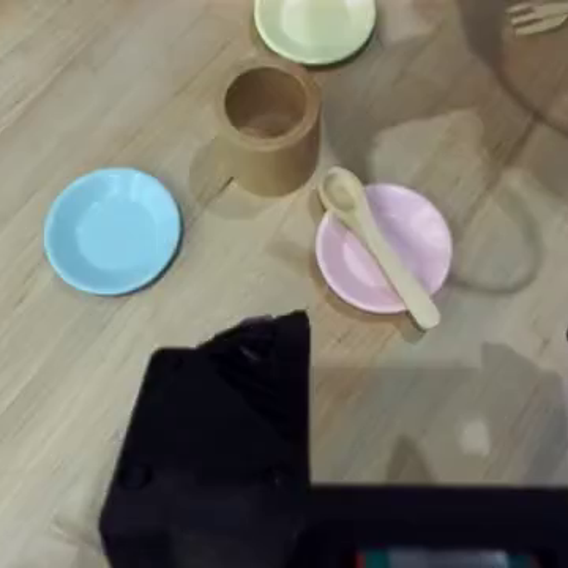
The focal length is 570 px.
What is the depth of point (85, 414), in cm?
32.0
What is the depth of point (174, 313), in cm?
33.5
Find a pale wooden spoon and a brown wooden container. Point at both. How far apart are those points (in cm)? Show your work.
Pale wooden spoon: pixel (379, 245), depth ≈ 33.2 cm
Brown wooden container: pixel (270, 123), depth ≈ 35.5 cm
Difference across the image ≈ 10.0 cm
Depth difference = 35.5 − 33.2 = 2.3 cm
Straight-line distance = √(difference across the image² + depth difference²) = √(10.0² + 2.3²) = 10.3 cm
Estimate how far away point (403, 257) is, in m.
0.340
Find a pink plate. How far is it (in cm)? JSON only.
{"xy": [418, 229], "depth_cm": 34.1}
